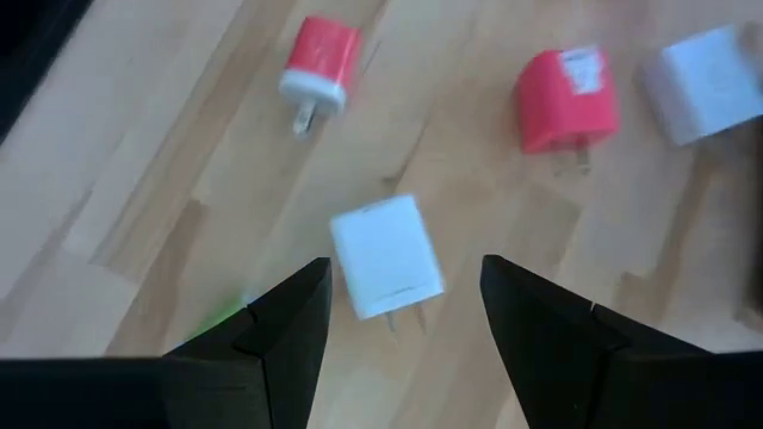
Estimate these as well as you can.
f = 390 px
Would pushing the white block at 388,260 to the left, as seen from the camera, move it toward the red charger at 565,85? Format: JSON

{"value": "no"}

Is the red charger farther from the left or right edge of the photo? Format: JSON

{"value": "left"}

